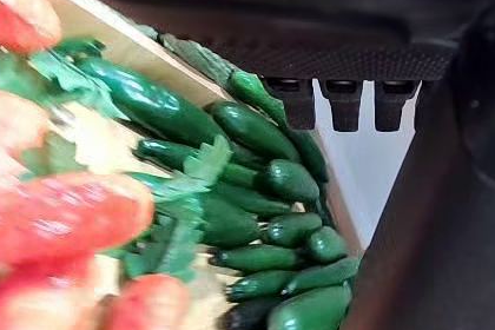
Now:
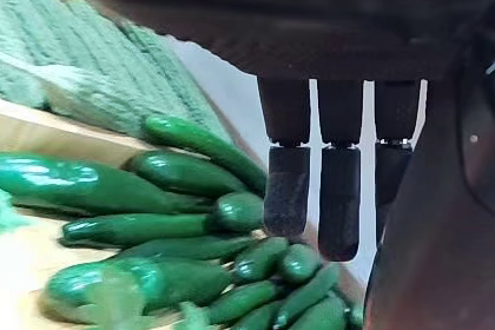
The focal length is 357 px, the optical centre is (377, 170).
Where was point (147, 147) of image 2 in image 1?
[228, 98]
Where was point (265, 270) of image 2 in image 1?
[293, 240]
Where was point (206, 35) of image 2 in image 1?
on the gripper
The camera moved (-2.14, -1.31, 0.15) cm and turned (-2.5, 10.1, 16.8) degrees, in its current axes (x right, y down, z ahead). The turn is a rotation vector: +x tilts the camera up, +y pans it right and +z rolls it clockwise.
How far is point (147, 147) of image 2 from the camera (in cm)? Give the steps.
In image 1: (228, 98)
Lens distortion: small
Without the rotation = (228, 98) rotated by (2.5, -10.1, -16.8) degrees = (127, 135)
Parallax in x = 127 - 147 = -20 px
Pixels from centre = 127 - 377 = -250 px
Depth = (focal length · move right - pixels from centre · move ahead) / parallax = (357 · (-2.14) - (-250) · 0.15) / (-20) = (-763.98 - (-37.5)) / (-20) = -726.48 / (-20) = 36.3 cm
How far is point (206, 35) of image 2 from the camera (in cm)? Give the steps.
In image 1: it moves with the camera, so can't triangulate
Estimated depth ≈ 6.1 cm
